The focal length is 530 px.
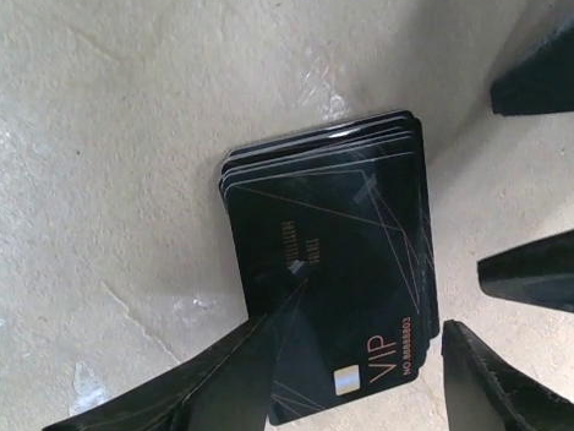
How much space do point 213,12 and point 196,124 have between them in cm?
2.7

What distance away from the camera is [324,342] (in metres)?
0.162

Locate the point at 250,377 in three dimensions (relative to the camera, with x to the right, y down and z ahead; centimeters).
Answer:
(-0.7, 3.5, 11.4)

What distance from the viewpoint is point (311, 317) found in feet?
0.516

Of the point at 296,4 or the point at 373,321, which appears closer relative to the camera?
the point at 296,4

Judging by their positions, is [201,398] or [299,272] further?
[299,272]

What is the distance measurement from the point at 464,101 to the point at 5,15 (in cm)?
11.4

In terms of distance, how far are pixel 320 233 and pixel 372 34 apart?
0.180ft

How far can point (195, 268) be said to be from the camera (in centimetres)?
15.5

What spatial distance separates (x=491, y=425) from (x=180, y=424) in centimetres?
4.5

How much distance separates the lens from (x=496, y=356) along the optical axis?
100 millimetres

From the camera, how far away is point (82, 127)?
0.439ft

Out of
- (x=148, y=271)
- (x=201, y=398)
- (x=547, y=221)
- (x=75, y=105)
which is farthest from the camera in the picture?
(x=547, y=221)

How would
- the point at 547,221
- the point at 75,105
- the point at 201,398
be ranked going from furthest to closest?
the point at 547,221
the point at 75,105
the point at 201,398

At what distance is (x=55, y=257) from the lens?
0.475 ft

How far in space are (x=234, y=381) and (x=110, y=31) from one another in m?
0.081

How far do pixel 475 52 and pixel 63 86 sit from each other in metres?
0.107

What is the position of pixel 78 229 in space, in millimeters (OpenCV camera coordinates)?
(-51, 4, 143)

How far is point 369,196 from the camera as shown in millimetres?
146

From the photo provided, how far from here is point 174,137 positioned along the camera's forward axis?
0.139 m

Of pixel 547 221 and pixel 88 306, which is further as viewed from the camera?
pixel 547 221

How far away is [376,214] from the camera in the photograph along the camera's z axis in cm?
14.9

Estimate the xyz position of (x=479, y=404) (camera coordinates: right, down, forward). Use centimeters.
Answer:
(3.2, 3.2, 8.2)
